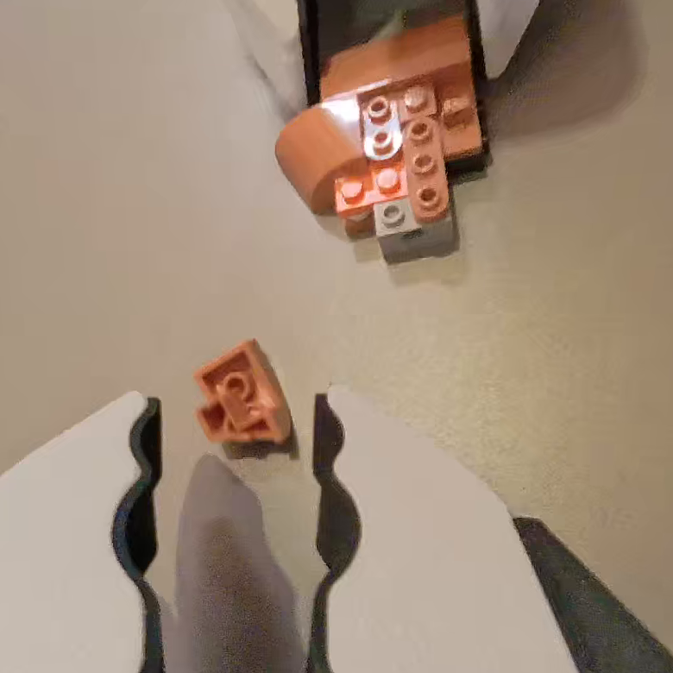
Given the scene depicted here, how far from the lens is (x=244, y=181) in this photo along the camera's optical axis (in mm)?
187

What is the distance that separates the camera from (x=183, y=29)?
210mm

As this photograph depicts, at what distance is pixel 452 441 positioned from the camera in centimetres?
15.1

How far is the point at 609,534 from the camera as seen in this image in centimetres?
13.8

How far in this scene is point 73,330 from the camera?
0.601 ft

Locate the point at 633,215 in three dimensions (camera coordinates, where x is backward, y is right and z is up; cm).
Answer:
(-16.0, 6.0, 2.3)

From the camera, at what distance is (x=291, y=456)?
15.7 centimetres

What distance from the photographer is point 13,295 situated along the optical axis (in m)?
0.192

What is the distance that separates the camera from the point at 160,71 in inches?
8.14

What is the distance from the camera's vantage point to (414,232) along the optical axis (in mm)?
159
